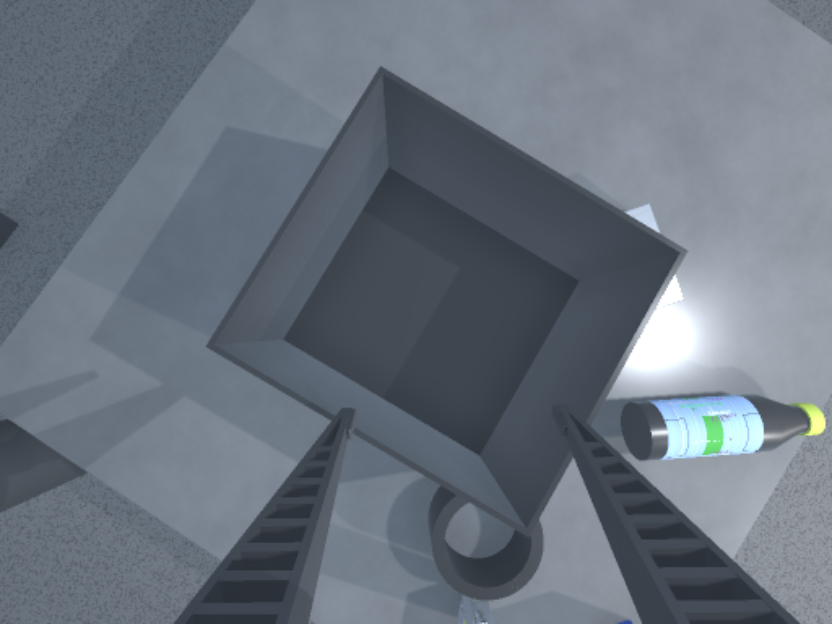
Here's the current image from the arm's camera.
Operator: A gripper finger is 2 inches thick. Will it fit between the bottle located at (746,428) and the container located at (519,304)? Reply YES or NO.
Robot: YES
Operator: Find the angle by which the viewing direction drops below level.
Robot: around 87°
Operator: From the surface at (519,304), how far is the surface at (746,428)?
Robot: around 9 inches
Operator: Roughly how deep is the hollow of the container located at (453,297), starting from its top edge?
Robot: around 6 inches
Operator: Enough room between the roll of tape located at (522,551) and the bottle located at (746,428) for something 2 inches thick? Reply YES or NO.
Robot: YES
